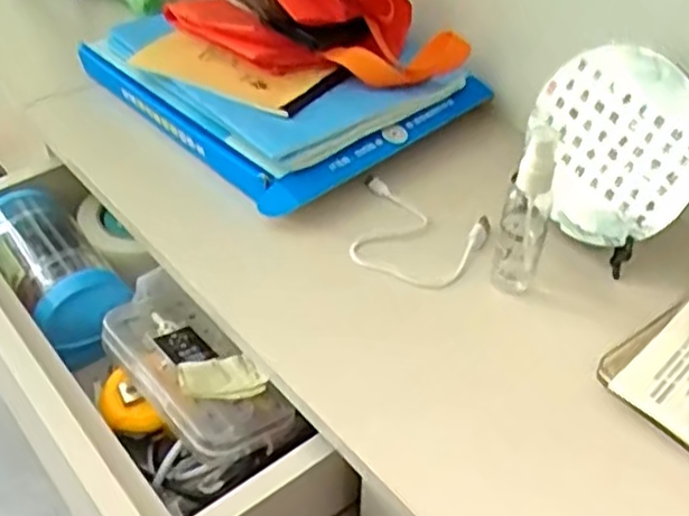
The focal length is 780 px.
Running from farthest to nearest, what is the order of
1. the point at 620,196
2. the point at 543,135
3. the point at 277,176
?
the point at 277,176 > the point at 620,196 > the point at 543,135

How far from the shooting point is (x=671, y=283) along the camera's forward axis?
588mm

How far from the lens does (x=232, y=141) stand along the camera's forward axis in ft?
2.32

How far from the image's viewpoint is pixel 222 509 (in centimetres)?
48.5

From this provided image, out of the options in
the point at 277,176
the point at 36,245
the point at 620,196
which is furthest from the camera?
the point at 36,245

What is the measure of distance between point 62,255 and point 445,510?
0.41 m

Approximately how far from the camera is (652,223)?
1.822 ft

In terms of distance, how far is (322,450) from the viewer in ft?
1.71

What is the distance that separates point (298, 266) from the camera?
638 mm

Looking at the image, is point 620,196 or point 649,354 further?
point 620,196

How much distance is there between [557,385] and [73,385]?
1.157 ft

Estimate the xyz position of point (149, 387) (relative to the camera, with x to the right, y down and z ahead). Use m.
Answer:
(-0.141, 0.094, 0.560)

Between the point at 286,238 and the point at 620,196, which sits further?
the point at 286,238

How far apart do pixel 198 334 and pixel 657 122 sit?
1.225 ft

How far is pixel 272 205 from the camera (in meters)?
0.63

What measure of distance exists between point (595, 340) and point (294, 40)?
385mm

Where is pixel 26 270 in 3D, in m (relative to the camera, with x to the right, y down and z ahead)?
(-0.303, 0.012, 0.731)

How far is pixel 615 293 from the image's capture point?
0.59 m

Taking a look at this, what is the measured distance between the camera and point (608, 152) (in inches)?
22.76

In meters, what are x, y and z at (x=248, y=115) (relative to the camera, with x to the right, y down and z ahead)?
(-0.086, -0.127, 0.695)

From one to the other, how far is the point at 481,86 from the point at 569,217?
191 mm

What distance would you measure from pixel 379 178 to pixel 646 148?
220 millimetres

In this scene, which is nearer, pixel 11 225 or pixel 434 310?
pixel 434 310
